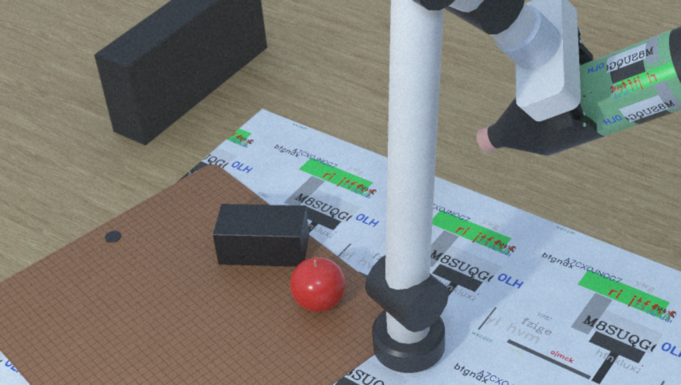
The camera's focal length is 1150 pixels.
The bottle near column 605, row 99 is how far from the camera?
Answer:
Its depth is about 1.29 m.
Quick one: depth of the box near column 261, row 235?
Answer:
1.45 m or so.
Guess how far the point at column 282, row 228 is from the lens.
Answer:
Somewhere near 1.45 m.
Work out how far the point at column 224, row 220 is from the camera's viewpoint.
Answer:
I'd say 1.47 m.
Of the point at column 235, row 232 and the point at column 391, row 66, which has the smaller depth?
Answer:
Should be the point at column 391, row 66.
